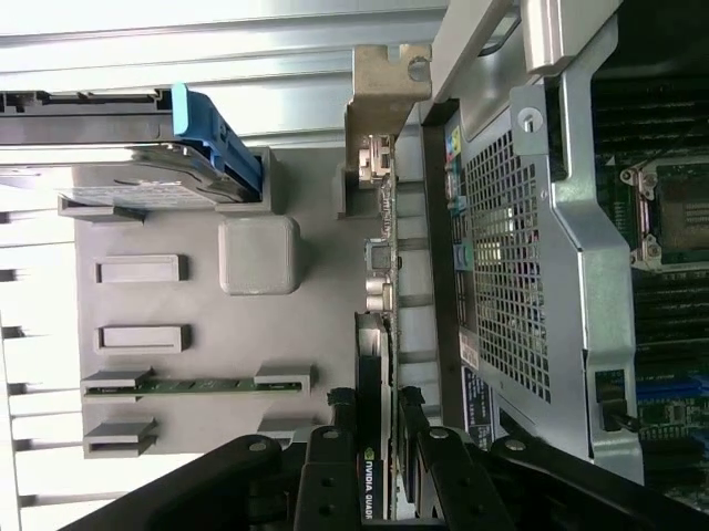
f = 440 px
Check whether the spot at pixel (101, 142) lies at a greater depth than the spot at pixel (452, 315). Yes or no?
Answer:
No.
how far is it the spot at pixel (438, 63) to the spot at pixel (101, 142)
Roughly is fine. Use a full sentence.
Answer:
The direct distance between the spot at pixel (438, 63) and the spot at pixel (101, 142) works out to 173mm.
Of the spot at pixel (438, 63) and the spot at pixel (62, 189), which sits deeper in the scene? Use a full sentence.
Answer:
For the spot at pixel (438, 63) versus the spot at pixel (62, 189), the deeper object is the spot at pixel (438, 63).
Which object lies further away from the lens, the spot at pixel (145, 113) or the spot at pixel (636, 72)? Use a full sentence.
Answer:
Looking at the spot at pixel (145, 113) and the spot at pixel (636, 72), the one further back is the spot at pixel (636, 72).
